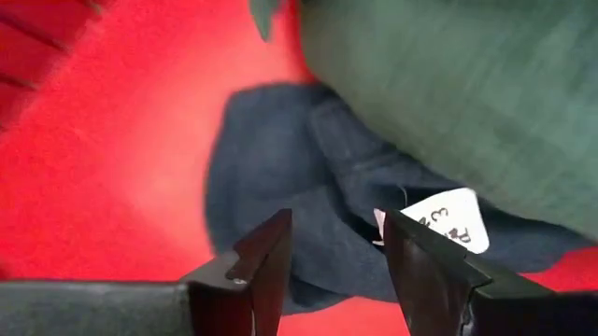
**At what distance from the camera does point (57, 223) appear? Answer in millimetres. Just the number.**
178

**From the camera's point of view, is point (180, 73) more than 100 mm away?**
Yes.

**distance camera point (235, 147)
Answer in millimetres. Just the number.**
166

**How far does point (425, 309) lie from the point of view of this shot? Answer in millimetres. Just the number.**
75

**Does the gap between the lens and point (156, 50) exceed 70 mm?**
Yes.

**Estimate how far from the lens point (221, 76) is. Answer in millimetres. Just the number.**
172

